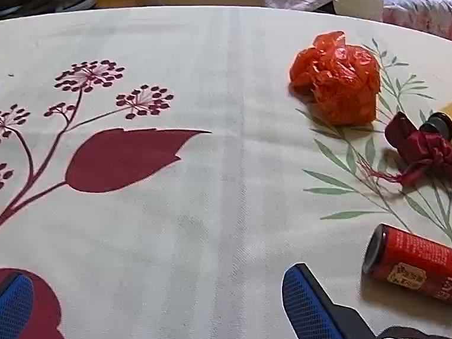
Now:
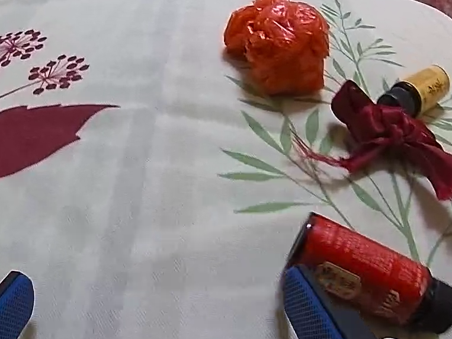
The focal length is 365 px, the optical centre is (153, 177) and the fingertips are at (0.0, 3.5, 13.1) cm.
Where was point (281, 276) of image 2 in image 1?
[361, 271]
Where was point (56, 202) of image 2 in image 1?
[170, 214]
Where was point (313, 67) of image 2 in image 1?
[369, 102]
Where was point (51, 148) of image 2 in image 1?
[154, 166]
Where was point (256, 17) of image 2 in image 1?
[320, 58]
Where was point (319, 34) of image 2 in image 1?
[374, 74]
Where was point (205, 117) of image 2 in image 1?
[284, 143]
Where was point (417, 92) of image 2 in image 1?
[451, 120]
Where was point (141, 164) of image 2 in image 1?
[239, 181]
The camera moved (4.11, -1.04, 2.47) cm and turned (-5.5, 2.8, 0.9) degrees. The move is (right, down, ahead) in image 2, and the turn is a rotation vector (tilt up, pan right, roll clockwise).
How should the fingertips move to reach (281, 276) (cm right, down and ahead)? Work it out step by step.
In image 1: (361, 271)
Lens distortion: too large to triangulate
Estimated depth: about 12.4 cm
Right of the camera: about 4.7 cm
Down from the camera: about 3.6 cm
From the fingertips = (right, down, depth) - fingertips = (4.7, 3.6, 12.4) - (0.0, 3.5, 13.1) = (4.7, 0.1, -0.7) cm
Is that point where the fingertips would close? maybe
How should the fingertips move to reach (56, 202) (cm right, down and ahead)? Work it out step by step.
In image 1: (170, 214)
Lens distortion: small
Corrected for the turn = (170, 214) rotated by (5.5, -2.8, -0.9) degrees = (152, 179)
Disparity in x = 152 - 56 = 96 px
Pixels from centre = 152 - 153 = -1 px
Depth = (focal length * move right - pixels from centre * move ahead) / disparity = (365 * 4.11 - (-1) * 2.47) / 96 = (1500.15 - (-2.47)) / 96 = 1502.62 / 96 = 15.7 cm
Right of the camera: about -4.3 cm
Down from the camera: about 1.1 cm
From the fingertips = (right, down, depth) - fingertips = (-4.3, 1.1, 15.7) - (0.0, 3.5, 13.1) = (-4.3, -2.4, 2.6) cm
Is that point where the fingertips would close? no
